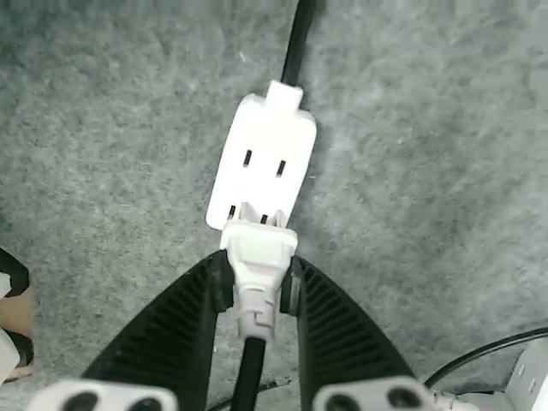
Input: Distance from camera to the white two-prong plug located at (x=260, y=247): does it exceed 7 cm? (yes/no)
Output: yes
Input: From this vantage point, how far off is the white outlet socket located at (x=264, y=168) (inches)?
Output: 5.6 in
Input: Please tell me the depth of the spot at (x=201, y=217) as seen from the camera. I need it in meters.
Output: 0.170 m
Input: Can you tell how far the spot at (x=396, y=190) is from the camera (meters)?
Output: 0.157 m
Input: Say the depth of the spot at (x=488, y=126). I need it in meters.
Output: 0.143 m
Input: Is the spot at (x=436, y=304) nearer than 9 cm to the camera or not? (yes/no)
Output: no
